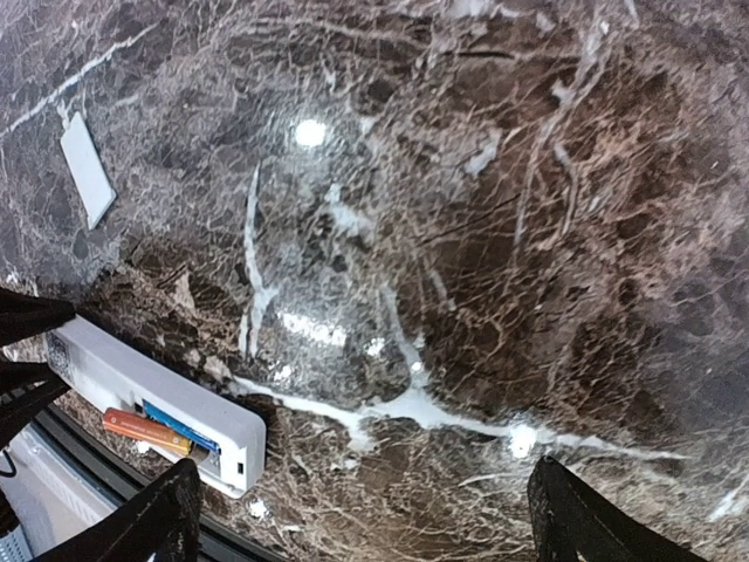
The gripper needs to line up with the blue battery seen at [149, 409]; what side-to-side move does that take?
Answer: left: 9 centimetres
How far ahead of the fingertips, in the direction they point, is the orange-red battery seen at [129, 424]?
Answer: 4 centimetres
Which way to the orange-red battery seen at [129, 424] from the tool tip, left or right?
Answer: left
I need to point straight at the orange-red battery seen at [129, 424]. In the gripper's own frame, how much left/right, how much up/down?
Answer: left: 10 centimetres and down: 3 centimetres
